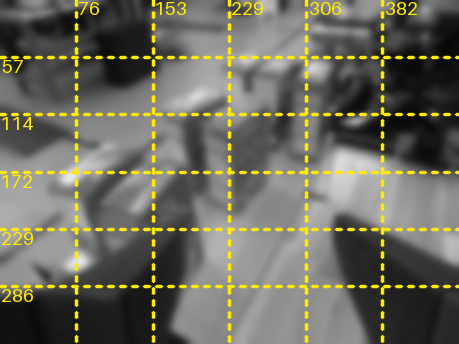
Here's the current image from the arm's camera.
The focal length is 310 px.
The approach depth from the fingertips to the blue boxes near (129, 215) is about 0.096 m.
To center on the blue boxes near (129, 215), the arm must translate left.
